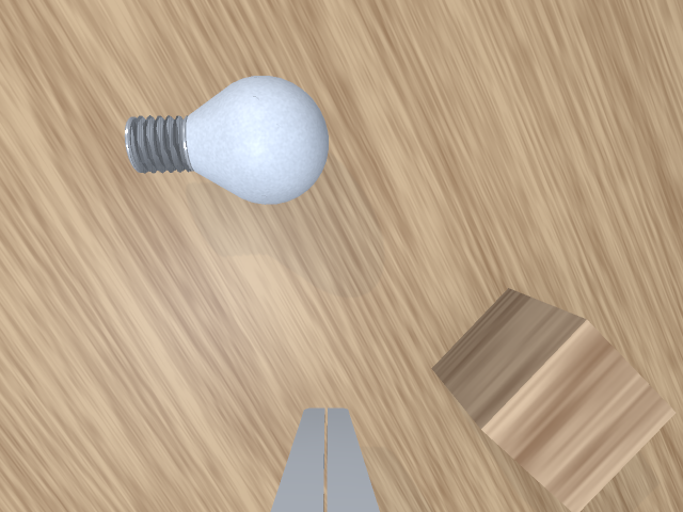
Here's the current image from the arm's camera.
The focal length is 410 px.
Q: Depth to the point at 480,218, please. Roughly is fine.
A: Approximately 5 inches.
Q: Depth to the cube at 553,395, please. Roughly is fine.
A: Approximately 4 inches.
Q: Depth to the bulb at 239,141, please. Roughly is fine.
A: Approximately 4 inches.
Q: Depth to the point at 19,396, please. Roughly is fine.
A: Approximately 5 inches.
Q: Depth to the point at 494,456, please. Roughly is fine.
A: Approximately 6 inches.
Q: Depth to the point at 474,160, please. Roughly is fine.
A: Approximately 5 inches.
